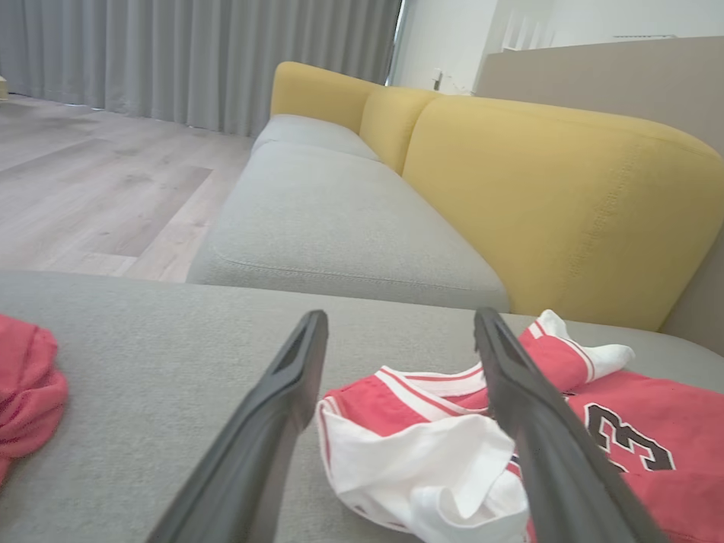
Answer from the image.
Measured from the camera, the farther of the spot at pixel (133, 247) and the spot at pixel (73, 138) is the spot at pixel (73, 138).
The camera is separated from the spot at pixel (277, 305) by 0.4 meters.
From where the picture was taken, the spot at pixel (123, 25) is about 3.0 meters away.
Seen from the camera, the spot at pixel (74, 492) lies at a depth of 0.2 meters.
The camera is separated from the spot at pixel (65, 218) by 1.3 meters.
